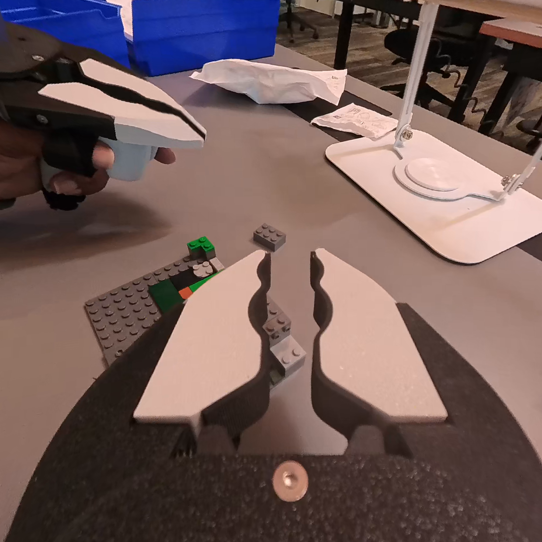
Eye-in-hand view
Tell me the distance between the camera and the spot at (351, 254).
It's about 0.255 meters away.
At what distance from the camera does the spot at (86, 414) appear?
That's 0.066 meters.
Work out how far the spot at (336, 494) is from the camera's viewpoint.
That's 0.047 meters.
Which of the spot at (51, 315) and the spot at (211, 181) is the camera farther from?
The spot at (211, 181) lies farther out.
